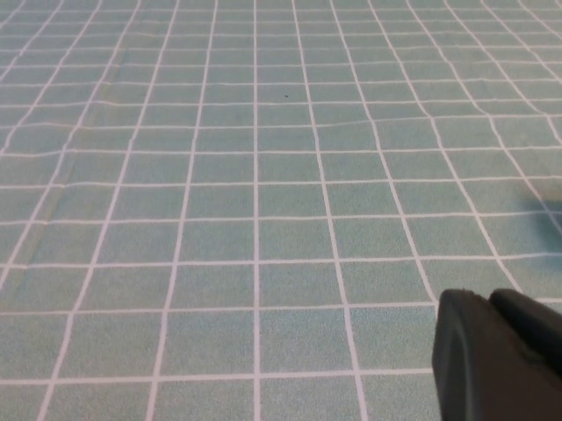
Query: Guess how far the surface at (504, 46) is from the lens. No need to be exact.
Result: 54 cm.
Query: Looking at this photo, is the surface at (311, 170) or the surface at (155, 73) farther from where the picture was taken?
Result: The surface at (155, 73).
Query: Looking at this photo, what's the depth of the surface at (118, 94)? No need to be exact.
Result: 47 cm.
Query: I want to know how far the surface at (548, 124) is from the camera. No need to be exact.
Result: 42 cm.
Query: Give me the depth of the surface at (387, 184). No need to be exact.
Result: 36 cm.
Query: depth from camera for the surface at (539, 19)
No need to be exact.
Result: 59 cm.
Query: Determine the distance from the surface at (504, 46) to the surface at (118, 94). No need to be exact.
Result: 38 cm.
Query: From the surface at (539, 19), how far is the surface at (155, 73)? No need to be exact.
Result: 43 cm.
